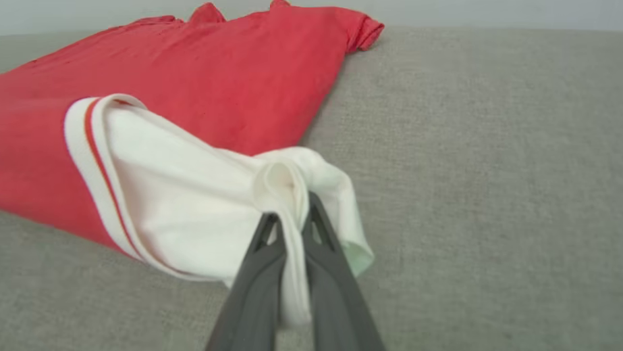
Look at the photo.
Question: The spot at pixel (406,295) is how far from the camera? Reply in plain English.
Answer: In camera coordinates, the spot at pixel (406,295) has a depth of 15.4 cm.

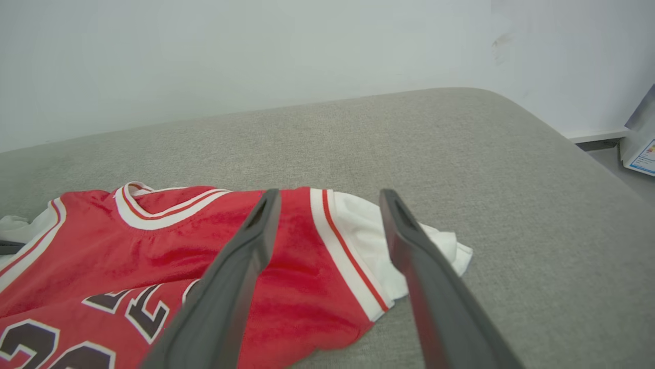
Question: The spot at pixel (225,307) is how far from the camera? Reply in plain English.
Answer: In camera coordinates, the spot at pixel (225,307) has a depth of 6.1 cm.

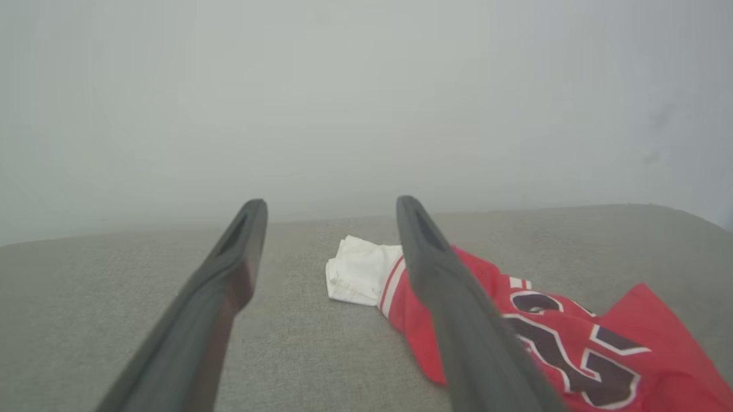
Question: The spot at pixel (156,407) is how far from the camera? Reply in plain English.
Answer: In camera coordinates, the spot at pixel (156,407) has a depth of 5.0 cm.

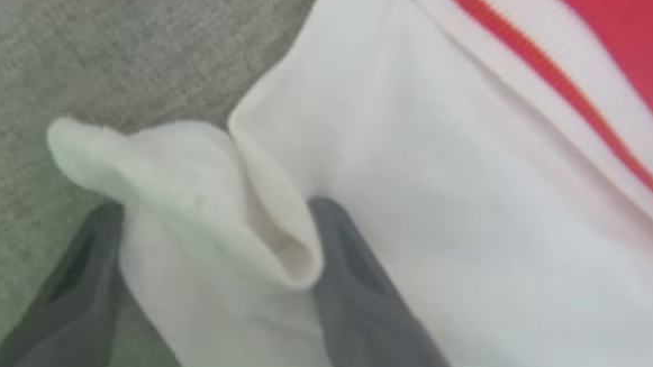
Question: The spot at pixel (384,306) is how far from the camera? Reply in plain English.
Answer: In camera coordinates, the spot at pixel (384,306) has a depth of 7.9 cm.

